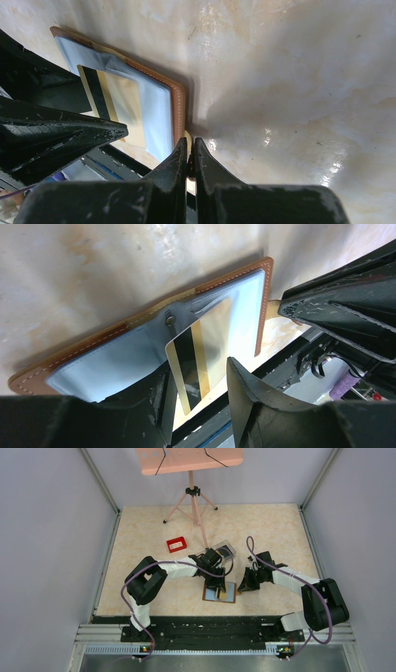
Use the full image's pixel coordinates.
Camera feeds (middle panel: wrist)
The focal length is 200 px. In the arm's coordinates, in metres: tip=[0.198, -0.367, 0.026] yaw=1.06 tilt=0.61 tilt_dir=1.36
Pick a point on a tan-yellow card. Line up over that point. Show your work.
Tan-yellow card: pixel (202, 357)
Where the gripper would land: (201, 362)
Error right in the picture ≈ -0.004 m
Error up in the picture ≈ 0.013 m
Picture right, in the arm's axes = (cos(yaw), sin(yaw)) = (cos(1.06), sin(1.06)) = (0.489, 0.872)
Picture up, in the arm's axes = (-sin(yaw), cos(yaw)) = (-0.872, 0.489)
Move = error right · picture right + error up · picture up = -0.004 · (0.489, 0.872) + 0.013 · (-0.872, 0.489) = (-0.013, 0.003) m
New position = tip + move = (0.198, -0.367) + (-0.013, 0.003) = (0.185, -0.364) m
Distance to move = √((-0.013)² + 0.003²) = 0.013 m
Lined up before the move (within 0.02 m)? 0.013 < 0.02, so yes
